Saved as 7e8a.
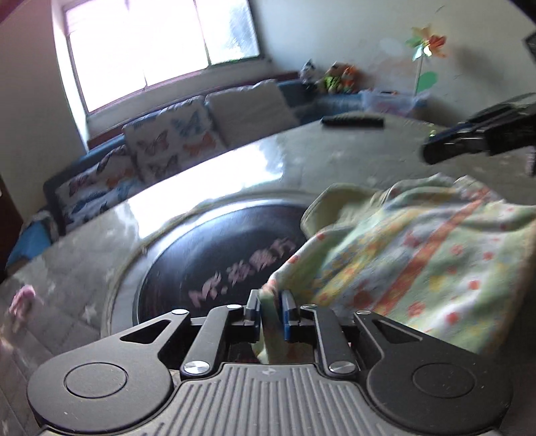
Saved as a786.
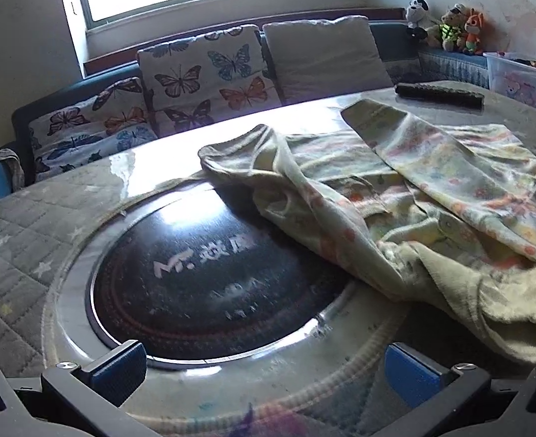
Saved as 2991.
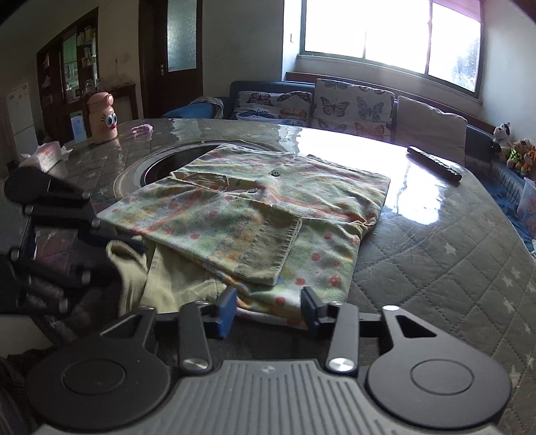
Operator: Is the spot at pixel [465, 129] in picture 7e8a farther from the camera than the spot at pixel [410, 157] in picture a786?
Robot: Nope.
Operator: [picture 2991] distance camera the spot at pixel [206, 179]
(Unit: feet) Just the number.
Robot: 1.2
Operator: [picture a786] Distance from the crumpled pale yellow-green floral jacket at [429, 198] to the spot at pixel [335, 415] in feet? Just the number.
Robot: 0.7
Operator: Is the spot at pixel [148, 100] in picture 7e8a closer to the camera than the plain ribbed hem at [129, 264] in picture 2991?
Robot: Nope.
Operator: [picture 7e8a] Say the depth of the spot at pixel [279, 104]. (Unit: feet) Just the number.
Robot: 5.8
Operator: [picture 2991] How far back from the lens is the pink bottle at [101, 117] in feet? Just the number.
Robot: 1.8
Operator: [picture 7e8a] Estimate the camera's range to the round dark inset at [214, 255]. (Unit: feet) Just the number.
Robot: 0.8
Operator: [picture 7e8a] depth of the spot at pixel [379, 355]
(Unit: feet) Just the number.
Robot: 0.2
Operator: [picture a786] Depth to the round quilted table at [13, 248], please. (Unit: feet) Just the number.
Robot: 1.2
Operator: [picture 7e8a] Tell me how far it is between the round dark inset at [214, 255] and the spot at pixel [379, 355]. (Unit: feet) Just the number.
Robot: 0.7
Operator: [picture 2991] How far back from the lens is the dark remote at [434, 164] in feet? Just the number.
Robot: 1.6
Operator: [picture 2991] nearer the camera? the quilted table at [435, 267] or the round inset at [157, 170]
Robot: quilted table
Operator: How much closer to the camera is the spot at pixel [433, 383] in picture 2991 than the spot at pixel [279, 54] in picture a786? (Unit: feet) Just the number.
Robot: 5.6
